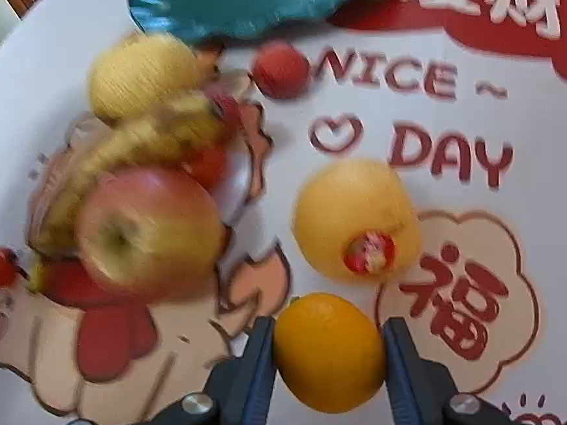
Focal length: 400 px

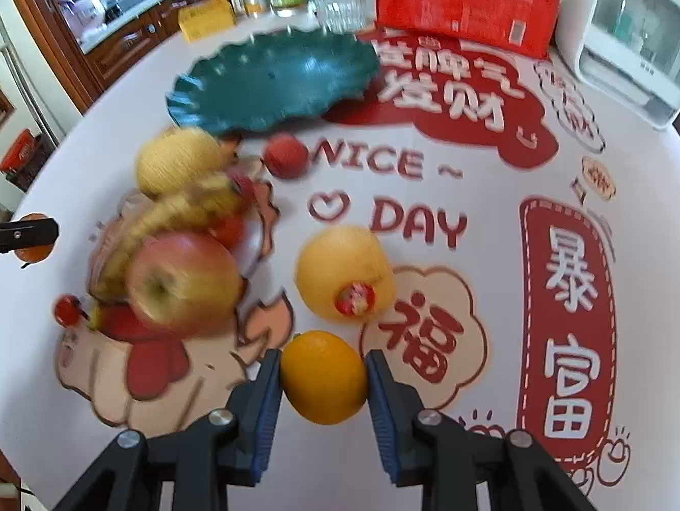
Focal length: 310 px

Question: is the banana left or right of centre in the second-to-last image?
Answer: left

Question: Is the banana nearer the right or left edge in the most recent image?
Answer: left

